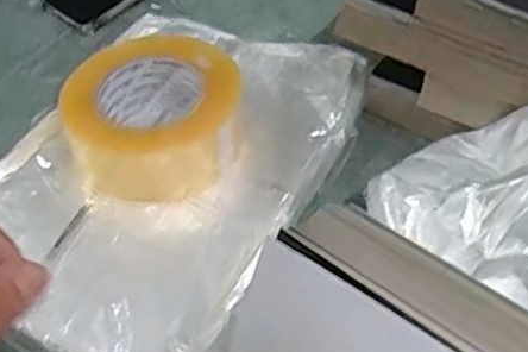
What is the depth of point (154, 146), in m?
0.503
